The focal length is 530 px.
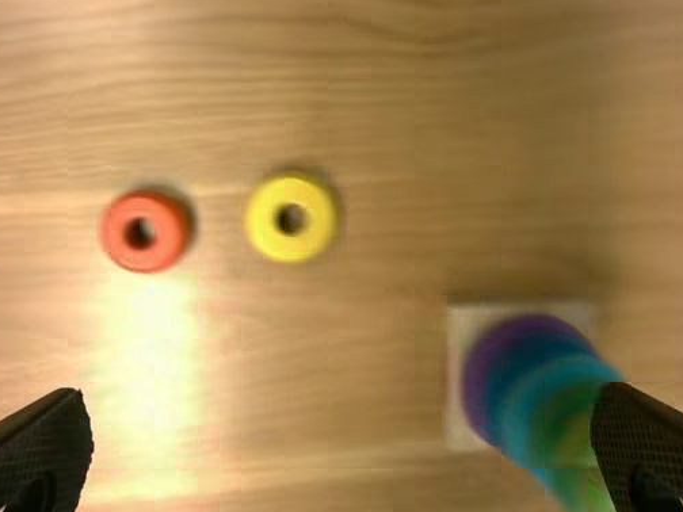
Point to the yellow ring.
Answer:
(317,236)

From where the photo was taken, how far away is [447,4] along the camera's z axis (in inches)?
10.83

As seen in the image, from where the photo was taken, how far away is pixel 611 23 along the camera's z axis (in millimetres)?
286

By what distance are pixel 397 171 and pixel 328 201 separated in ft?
0.151

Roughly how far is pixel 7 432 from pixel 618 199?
31.7 centimetres

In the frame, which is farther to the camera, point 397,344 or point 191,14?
point 397,344

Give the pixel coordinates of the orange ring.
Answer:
(170, 244)

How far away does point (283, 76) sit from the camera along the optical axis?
0.895ft

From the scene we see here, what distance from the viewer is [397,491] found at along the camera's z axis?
0.322 meters

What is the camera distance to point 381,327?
303 millimetres

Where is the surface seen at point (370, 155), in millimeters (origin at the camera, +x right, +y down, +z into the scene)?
(16, -55, 285)

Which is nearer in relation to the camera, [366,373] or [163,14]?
[163,14]

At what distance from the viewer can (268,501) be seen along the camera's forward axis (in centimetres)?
31.4

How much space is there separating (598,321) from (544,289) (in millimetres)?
40

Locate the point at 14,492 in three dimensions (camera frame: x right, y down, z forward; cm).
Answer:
(-3.9, 2.8, 6.4)

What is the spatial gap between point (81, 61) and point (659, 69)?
31.3 centimetres

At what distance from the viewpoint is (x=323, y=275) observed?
0.294 metres

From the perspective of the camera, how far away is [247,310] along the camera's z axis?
0.293 m
